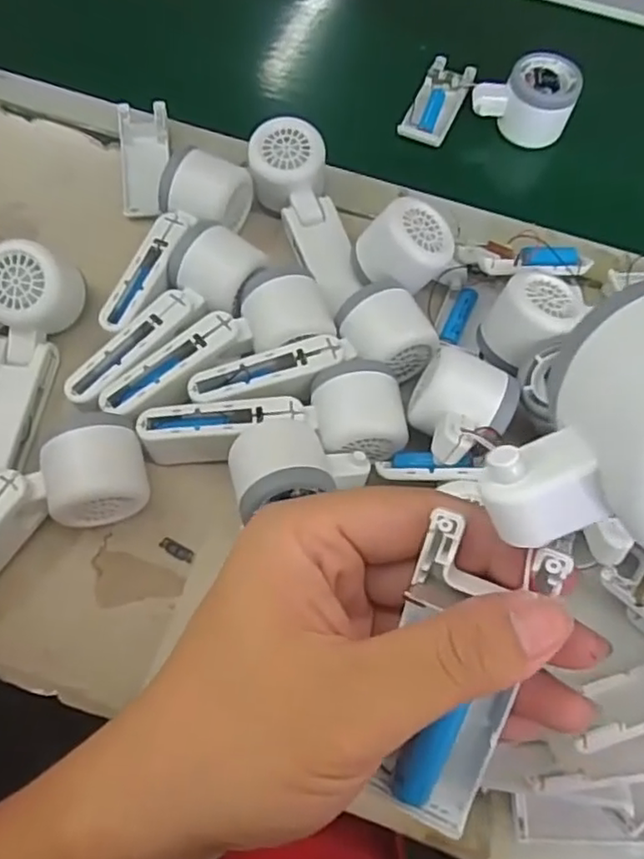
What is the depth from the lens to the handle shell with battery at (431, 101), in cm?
58.5
